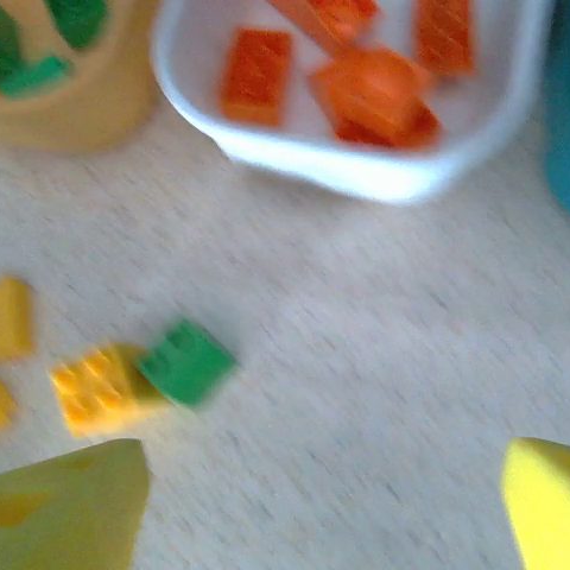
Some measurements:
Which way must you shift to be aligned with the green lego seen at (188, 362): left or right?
Left.

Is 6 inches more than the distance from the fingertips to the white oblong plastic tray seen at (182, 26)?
No.

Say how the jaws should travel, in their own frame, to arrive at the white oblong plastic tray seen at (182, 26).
Left 2.6 inches, then up 3.4 inches, then forward 7.0 inches.

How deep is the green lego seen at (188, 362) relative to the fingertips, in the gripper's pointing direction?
4.3 inches.

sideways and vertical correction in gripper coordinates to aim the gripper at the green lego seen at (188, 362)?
Left 2.4 inches, then down 2.1 inches.

